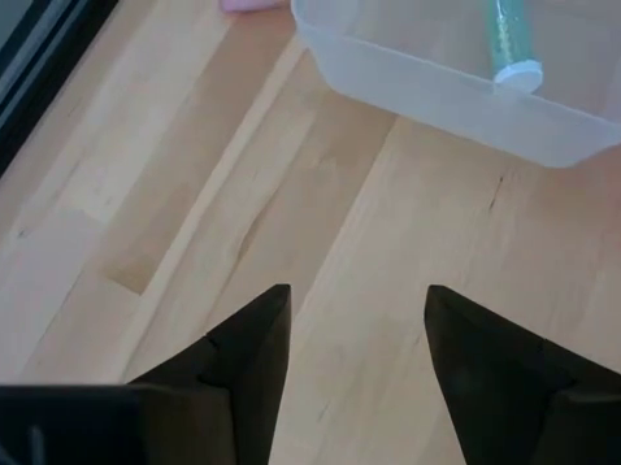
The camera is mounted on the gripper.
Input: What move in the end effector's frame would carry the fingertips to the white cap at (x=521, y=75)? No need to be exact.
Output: 10 centimetres to the right; 6 centimetres up; 16 centimetres forward
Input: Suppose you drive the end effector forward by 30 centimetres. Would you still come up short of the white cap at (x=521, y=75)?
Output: no
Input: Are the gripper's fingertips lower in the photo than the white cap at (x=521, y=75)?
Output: yes
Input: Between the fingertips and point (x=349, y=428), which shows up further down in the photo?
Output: point (x=349, y=428)
